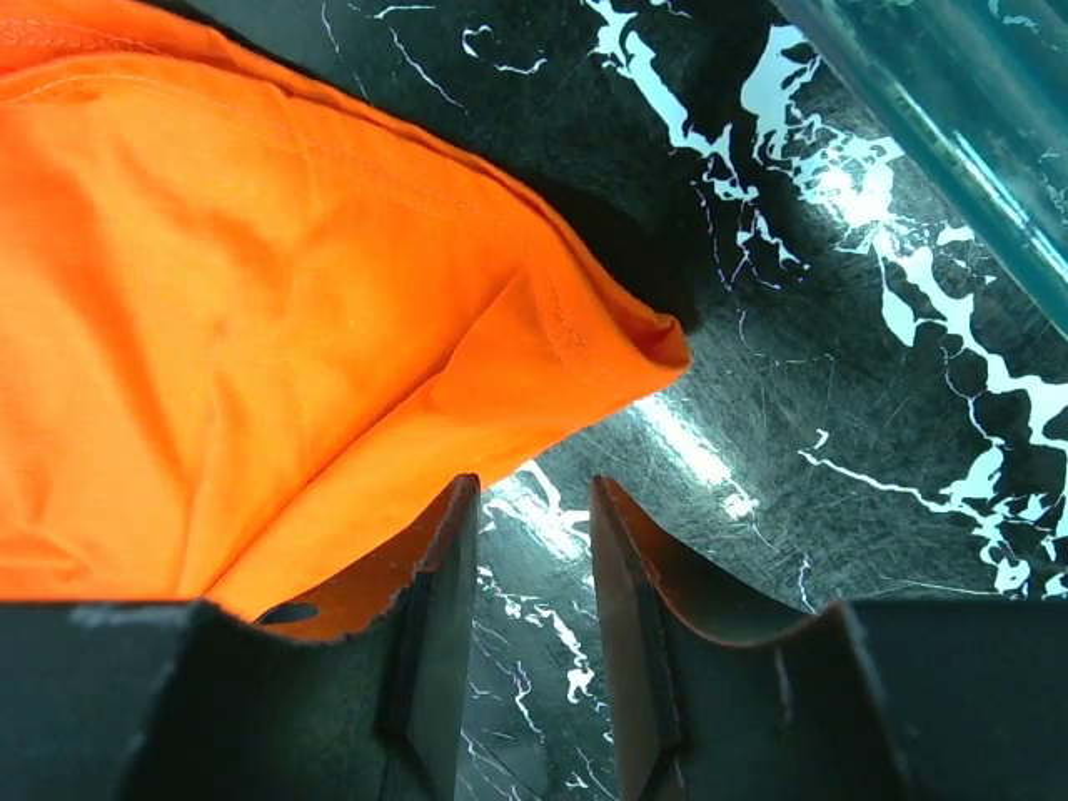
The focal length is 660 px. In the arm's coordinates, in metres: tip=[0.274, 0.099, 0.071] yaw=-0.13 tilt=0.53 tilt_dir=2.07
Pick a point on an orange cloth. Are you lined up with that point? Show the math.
Orange cloth: at (287, 312)
Going straight down, the gripper lands at: (577, 422)
Gap right in the picture ≈ -0.105 m
Gap up in the picture ≈ 0.017 m
Picture right, in the arm's axes = (cos(yaw), sin(yaw)) = (cos(-0.13), sin(-0.13)) = (0.992, -0.130)
Picture up, in the arm's axes = (-sin(yaw), cos(yaw)) = (0.130, 0.992)
Move = gap right × picture right + gap up × picture up = -0.105 × (0.992, -0.130) + 0.017 × (0.130, 0.992) = (-0.102, 0.031) m
Goal = tip + move = (0.274, 0.099) + (-0.102, 0.031) = (0.172, 0.130) m
Length of the move = √((-0.102)² + 0.031²) = 0.107 m
Lined up (within 0.02 m)? 0.107 ≥ 0.02, so no
